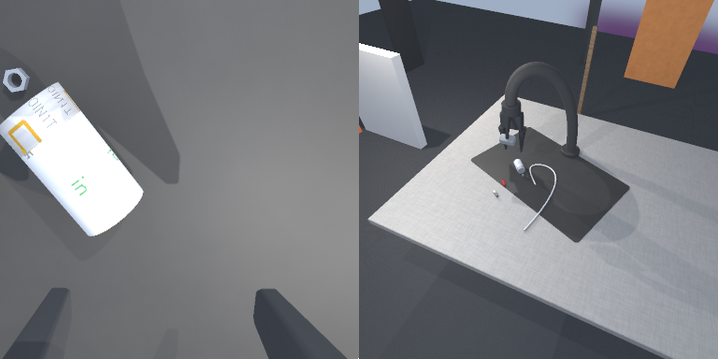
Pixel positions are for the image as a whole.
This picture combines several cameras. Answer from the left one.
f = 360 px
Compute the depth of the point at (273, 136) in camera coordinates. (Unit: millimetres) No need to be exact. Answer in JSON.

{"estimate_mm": 181}

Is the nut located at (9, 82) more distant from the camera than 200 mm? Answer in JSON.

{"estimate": false}

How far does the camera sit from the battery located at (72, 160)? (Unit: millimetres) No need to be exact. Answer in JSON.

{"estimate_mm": 142}

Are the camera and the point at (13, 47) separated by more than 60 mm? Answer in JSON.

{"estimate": true}

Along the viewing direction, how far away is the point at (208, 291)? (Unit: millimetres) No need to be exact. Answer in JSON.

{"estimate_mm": 206}

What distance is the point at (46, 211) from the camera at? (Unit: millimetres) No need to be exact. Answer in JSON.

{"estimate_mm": 182}

